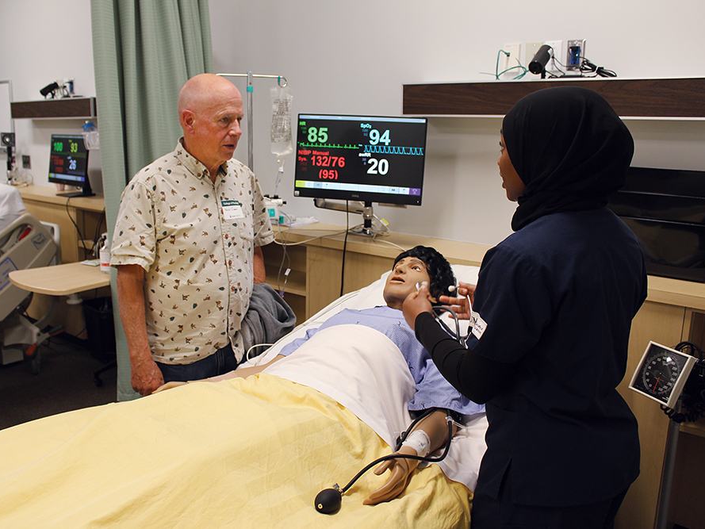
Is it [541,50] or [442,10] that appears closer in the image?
[541,50]

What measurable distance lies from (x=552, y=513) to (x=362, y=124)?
1969mm

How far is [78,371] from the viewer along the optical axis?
337 centimetres

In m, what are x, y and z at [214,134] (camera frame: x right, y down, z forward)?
(-0.47, -0.45, 1.79)

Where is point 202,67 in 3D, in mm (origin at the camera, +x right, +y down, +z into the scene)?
(-831, -1089, 2879)

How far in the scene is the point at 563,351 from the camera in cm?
98

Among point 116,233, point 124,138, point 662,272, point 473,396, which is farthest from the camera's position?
point 124,138

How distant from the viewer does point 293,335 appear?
80.3 inches

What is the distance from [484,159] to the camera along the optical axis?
2581mm

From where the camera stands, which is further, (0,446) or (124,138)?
(124,138)

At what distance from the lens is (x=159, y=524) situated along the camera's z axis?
3.24 ft

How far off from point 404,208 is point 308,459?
1.87 m

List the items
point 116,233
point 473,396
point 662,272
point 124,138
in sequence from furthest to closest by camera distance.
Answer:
point 124,138, point 662,272, point 116,233, point 473,396

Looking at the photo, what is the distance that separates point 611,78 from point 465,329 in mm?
1106

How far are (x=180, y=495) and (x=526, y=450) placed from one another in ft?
2.26

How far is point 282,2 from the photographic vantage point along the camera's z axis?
317 cm

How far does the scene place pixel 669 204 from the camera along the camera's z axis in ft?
6.35

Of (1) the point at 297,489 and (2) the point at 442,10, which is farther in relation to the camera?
(2) the point at 442,10

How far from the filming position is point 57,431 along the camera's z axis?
48.5 inches

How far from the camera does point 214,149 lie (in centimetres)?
181

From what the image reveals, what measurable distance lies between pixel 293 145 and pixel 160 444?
2417mm

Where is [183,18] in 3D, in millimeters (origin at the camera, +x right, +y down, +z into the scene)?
(-881, -1281, 2708)

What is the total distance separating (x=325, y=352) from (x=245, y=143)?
2319 mm
